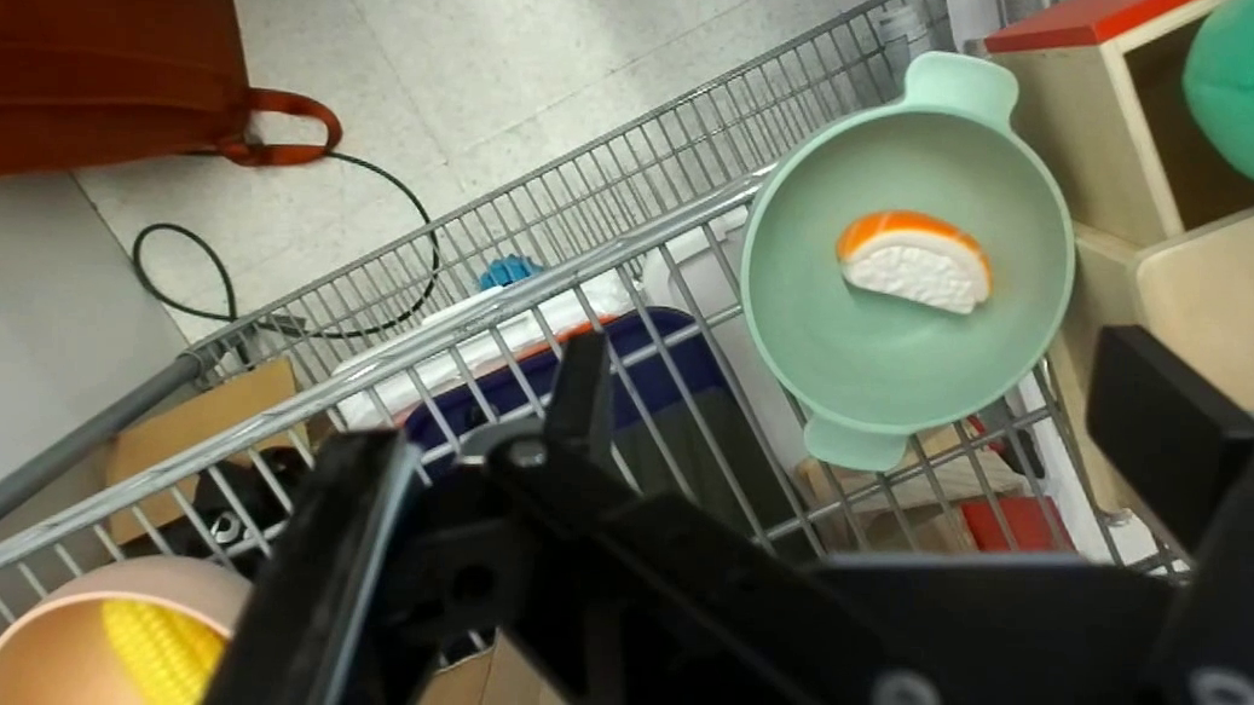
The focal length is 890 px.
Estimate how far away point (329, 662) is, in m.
0.082
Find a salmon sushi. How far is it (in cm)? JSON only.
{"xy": [908, 255], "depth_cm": 33.4}
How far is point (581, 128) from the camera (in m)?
1.048
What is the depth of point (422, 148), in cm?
104.6
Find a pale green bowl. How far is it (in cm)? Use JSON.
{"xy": [893, 364], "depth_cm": 35.8}
